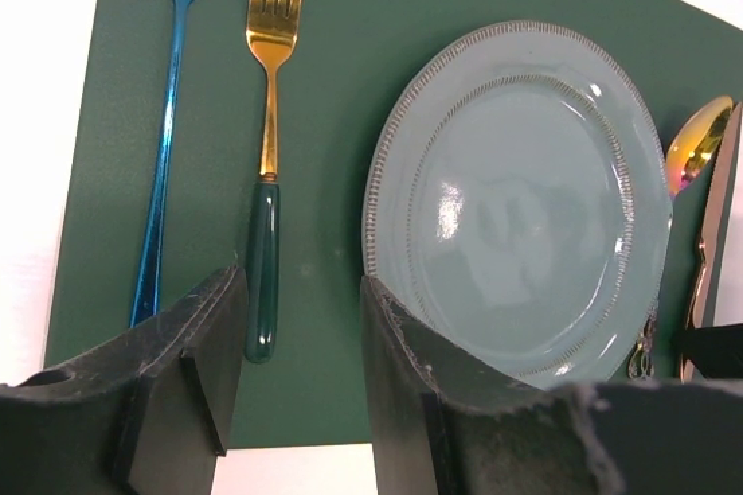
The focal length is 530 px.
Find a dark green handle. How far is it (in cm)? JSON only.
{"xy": [264, 248], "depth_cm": 23.9}
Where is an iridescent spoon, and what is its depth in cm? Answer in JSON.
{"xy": [693, 147], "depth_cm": 34.1}
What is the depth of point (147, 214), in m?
0.223
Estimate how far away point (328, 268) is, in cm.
26.0
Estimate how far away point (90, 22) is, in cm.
21.1
